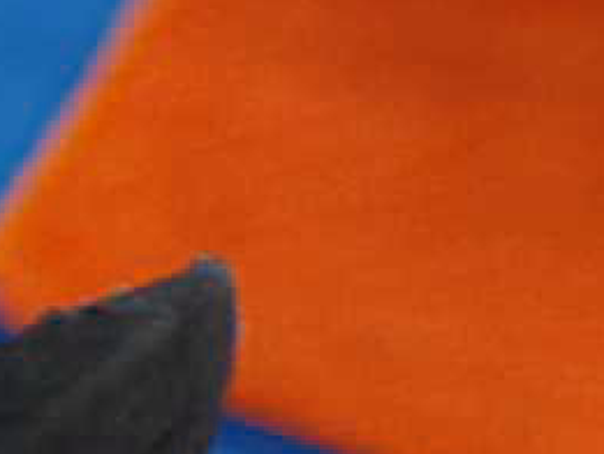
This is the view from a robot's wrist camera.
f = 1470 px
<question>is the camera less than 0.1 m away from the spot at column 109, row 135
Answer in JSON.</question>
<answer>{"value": false}</answer>
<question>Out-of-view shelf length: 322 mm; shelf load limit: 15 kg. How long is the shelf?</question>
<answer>The shelf is 322 mm long.</answer>
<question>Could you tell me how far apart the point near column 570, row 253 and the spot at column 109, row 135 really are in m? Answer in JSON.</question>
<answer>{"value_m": 0.112}</answer>
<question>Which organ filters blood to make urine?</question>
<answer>The kidney.</answer>
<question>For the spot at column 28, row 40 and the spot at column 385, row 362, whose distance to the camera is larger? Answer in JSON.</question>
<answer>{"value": "spot at column 28, row 40"}</answer>
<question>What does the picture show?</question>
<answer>A blurry close-up of a dark gripper tip in front of a smooth orange surface, with blue behind it.</answer>
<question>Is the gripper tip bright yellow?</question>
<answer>No, it's dark grey.</answer>
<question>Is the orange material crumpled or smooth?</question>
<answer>It looks mostly smooth and flat.</answer>
